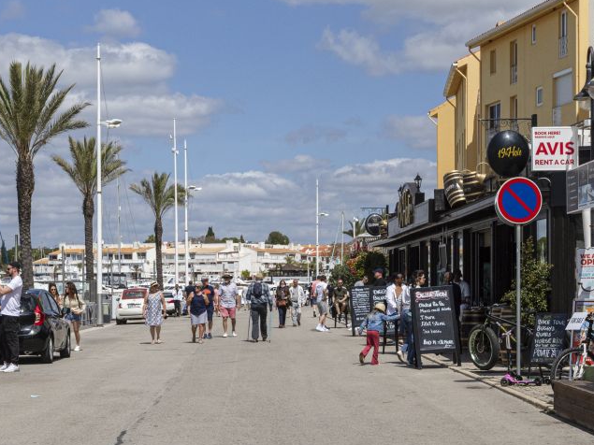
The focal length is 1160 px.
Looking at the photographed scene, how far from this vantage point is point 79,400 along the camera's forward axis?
15.4 metres

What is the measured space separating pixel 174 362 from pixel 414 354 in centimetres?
479

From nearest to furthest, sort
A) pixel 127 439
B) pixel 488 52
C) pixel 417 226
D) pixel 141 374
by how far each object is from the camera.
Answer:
1. pixel 127 439
2. pixel 141 374
3. pixel 417 226
4. pixel 488 52

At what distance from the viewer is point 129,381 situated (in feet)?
60.1

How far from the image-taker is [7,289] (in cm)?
2051

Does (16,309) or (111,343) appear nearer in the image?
(16,309)

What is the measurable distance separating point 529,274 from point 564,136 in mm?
4835

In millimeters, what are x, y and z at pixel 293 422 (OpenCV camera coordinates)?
(-41, 2205, 12788)

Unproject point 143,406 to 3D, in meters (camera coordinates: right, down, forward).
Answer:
(-1.93, 2.32, 14.60)

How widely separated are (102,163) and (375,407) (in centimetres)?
4912

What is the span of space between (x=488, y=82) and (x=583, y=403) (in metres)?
41.8

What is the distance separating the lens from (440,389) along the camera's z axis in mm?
16900

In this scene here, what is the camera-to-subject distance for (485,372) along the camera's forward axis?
19.5m

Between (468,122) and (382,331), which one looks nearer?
(382,331)

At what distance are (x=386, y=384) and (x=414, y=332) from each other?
373 centimetres

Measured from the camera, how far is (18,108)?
42.1 metres

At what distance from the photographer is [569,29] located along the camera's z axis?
4392 cm

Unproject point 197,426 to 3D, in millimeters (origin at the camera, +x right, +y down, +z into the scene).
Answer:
(-1061, 2188, 12396)

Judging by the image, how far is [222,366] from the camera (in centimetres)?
2136

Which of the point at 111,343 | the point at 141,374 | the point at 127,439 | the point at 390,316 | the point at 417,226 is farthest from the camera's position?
the point at 417,226

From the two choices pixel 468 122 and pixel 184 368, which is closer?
pixel 184 368

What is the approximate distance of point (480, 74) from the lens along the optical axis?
54.3 meters

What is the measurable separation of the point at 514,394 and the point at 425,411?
8.24ft
